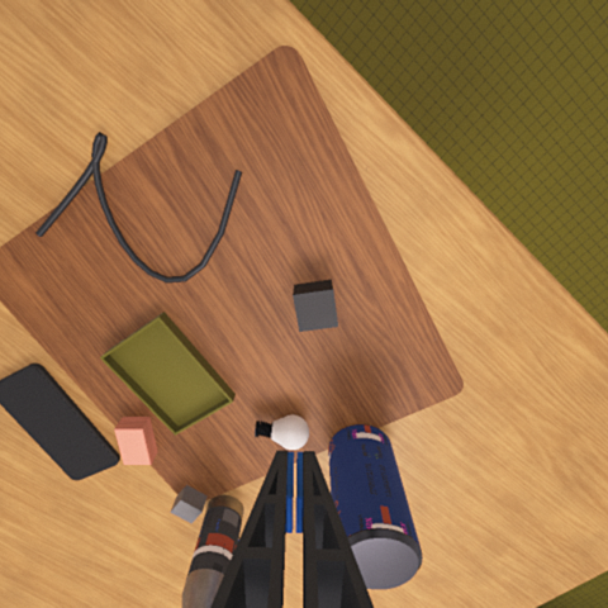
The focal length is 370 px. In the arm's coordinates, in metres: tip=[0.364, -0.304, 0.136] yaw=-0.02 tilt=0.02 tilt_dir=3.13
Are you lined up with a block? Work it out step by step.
Block: at (314, 305)
Going straight down, the gripper lands at: (302, 297)
Gap right in the picture ≈ 0.010 m
Gap up in the picture ≈ -0.008 m
Picture right, in the arm's axes = (cos(yaw), sin(yaw)) = (cos(-0.02), sin(-0.02)) = (1.000, -0.020)
Picture up, in the arm's axes = (-sin(yaw), cos(yaw)) = (0.020, 1.000)
Move = gap right × picture right + gap up × picture up = 0.010 × (1.000, -0.020) + (-0.008) × (0.020, 1.000) = (0.010, -0.008) m
Target = tip + move = (0.364, -0.304) + (0.010, -0.008) = (0.374, -0.312) m
Length of the move = √(0.010² + (-0.008)²) = 0.013 m
Lined up (within 0.02 m)? 0.013 < 0.02, so yes
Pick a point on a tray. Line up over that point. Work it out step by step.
Tray: at (169, 374)
Going straight down, the gripper lands at: (302, 297)
Gap right in the picture ≈ -0.129 m
Gap up in the picture ≈ -0.094 m
Picture right, in the arm's axes = (cos(yaw), sin(yaw)) = (cos(-0.02), sin(-0.02)) = (1.000, -0.020)
Picture up, in the arm's axes = (-sin(yaw), cos(yaw)) = (0.020, 1.000)
Move = gap right × picture right + gap up × picture up = -0.129 × (1.000, -0.020) + (-0.094) × (0.020, 1.000) = (-0.131, -0.091) m
Target = tip + move = (0.364, -0.304) + (-0.131, -0.091) = (0.233, -0.395) m
Length of the move = √((-0.131)² + (-0.091)²) = 0.160 m
Already lined up (within 0.02 m)? 0.160 ≥ 0.02, so no
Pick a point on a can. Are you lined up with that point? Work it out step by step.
Can: at (374, 506)
Going straight down, the gripper lands at: (302, 297)
Gap right in the picture ≈ 0.060 m
Gap up in the picture ≈ -0.145 m
Picture right, in the arm's axes = (cos(yaw), sin(yaw)) = (cos(-0.02), sin(-0.02)) = (1.000, -0.020)
Picture up, in the arm's axes = (-sin(yaw), cos(yaw)) = (0.020, 1.000)
Move = gap right × picture right + gap up × picture up = 0.060 × (1.000, -0.020) + (-0.145) × (0.020, 1.000) = (0.057, -0.146) m
Target = tip + move = (0.364, -0.304) + (0.057, -0.146) = (0.421, -0.450) m
Length of the move = √(0.057² + (-0.146)²) = 0.157 m
Lined up (within 0.02 m)? 0.157 ≥ 0.02, so no
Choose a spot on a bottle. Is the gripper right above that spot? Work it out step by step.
Bottle: at (213, 551)
Going straight down, the gripper lands at: (302, 297)
Gap right in the picture ≈ -0.083 m
Gap up in the picture ≈ -0.258 m
Picture right, in the arm's axes = (cos(yaw), sin(yaw)) = (cos(-0.02), sin(-0.02)) = (1.000, -0.020)
Picture up, in the arm's axes = (-sin(yaw), cos(yaw)) = (0.020, 1.000)
Move = gap right × picture right + gap up × picture up = -0.083 × (1.000, -0.020) + (-0.258) × (0.020, 1.000) = (-0.088, -0.256) m
Target = tip + move = (0.364, -0.304) + (-0.088, -0.256) = (0.276, -0.560) m
Length of the move = √((-0.088)² + (-0.256)²) = 0.271 m
Lined up (within 0.02 m)? 0.271 ≥ 0.02, so no
